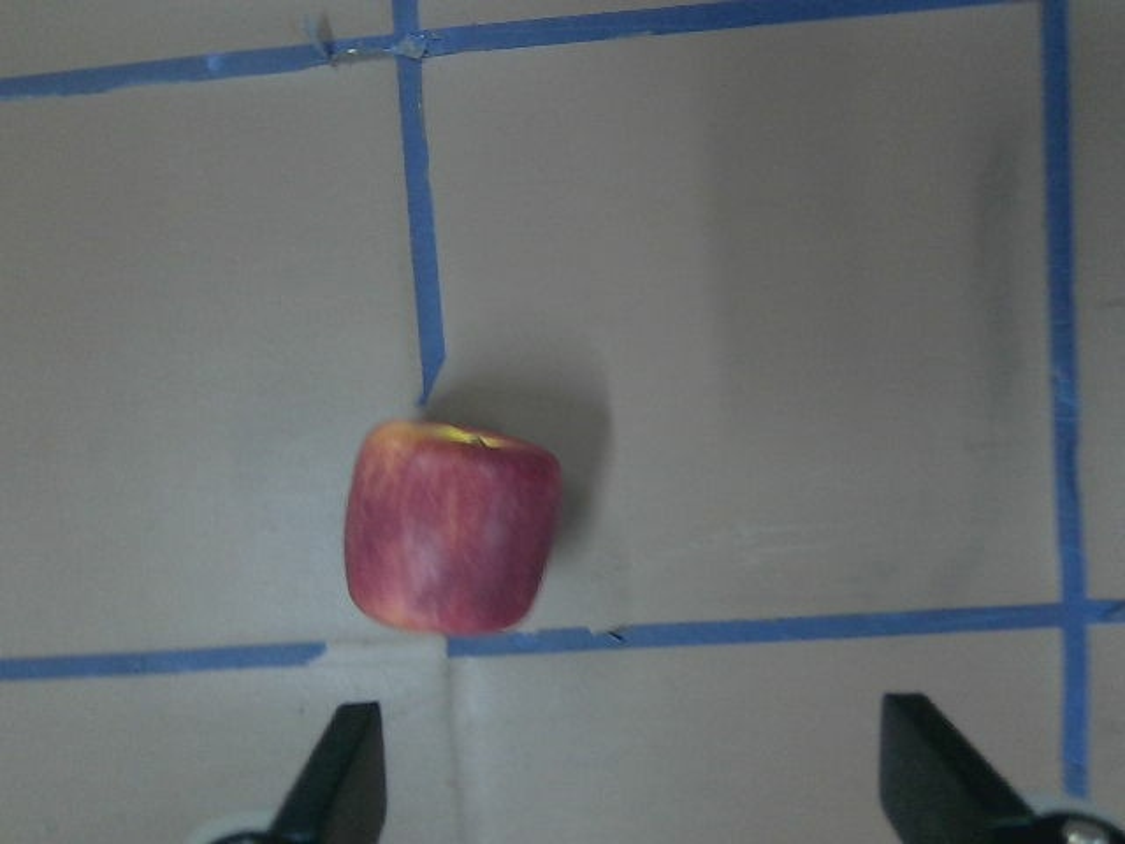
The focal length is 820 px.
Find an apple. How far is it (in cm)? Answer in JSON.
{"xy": [450, 519], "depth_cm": 28.5}
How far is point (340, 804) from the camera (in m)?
0.119
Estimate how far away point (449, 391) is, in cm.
29.7
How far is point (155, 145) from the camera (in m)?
0.295
